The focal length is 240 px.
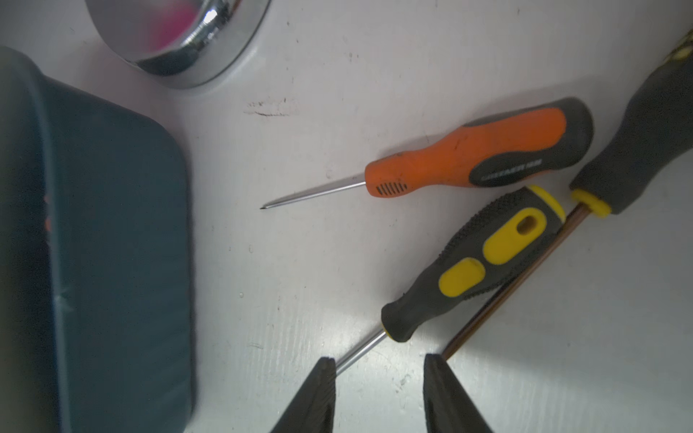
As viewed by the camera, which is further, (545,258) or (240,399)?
(240,399)

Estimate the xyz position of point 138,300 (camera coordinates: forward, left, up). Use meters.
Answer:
(0.125, 0.117, -0.036)

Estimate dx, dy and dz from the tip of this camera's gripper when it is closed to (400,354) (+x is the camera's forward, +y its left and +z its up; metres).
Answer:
(0.031, -0.019, -0.013)

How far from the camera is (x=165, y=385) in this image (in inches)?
5.59

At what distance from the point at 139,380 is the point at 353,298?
0.12 m

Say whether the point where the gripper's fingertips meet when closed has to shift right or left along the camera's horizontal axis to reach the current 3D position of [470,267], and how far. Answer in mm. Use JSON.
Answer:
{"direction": "right", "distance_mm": 41}

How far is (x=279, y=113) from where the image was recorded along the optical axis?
0.14 meters

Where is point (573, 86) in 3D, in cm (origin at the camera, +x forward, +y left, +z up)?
(9.7, -8.4, 5.3)

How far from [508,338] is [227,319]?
169 mm

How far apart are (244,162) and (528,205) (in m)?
0.15

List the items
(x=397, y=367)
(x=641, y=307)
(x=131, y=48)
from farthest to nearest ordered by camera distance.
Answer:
(x=131, y=48), (x=397, y=367), (x=641, y=307)

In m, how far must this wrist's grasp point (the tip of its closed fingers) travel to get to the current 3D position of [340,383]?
0.06

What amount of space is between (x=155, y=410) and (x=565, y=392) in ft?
0.69

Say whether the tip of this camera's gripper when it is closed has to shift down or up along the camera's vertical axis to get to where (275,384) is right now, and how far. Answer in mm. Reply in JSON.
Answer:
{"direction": "down", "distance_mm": 45}

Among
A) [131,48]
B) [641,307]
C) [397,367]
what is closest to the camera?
[641,307]

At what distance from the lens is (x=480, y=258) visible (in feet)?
0.30

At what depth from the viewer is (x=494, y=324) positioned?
11.1 centimetres

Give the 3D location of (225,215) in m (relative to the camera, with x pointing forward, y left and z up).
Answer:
(0.162, 0.093, 0.006)

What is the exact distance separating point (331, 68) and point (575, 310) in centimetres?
15.8

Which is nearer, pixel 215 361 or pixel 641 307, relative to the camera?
pixel 641 307

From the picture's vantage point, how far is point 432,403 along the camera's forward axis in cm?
7.2

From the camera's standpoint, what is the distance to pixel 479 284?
0.09 m

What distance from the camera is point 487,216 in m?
0.10

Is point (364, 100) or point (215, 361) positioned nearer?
point (364, 100)

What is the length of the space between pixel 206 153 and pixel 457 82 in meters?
0.16

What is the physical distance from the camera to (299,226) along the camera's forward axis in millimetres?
144

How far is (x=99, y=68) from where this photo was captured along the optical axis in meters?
0.19
